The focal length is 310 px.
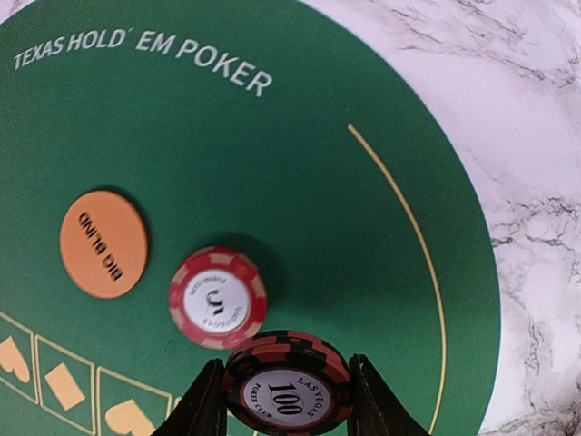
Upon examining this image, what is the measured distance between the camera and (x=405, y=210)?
128 mm

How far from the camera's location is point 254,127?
127 mm

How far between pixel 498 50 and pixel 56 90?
242 millimetres

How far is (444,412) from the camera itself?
0.425 ft

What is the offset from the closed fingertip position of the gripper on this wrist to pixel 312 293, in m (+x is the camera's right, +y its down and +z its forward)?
(0.011, -0.019, 0.035)

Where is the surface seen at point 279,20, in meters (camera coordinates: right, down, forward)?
(-0.002, -0.091, 0.126)

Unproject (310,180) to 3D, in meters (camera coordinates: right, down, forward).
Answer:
(0.011, -0.014, 0.127)

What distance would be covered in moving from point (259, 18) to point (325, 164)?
77 mm

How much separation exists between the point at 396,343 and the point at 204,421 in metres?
0.098

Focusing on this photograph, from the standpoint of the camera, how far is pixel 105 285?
0.413ft

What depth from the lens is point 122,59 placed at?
0.127 m

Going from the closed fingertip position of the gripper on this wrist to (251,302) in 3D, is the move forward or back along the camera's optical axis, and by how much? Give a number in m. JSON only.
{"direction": "forward", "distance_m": 0.025}

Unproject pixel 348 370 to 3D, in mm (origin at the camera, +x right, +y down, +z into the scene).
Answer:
(19, 45, 82)

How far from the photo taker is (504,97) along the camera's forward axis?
5.08 inches

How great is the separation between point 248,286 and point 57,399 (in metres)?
0.147

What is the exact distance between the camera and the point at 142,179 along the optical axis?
127 millimetres

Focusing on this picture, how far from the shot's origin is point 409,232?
5.03 inches

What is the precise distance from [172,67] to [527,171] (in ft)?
0.610

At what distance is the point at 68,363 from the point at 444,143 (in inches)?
8.72

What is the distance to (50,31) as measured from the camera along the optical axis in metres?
0.127

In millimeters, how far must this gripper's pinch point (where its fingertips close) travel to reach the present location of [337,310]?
43

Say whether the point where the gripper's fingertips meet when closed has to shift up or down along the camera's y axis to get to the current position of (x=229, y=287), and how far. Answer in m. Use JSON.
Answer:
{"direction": "up", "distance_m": 0.024}
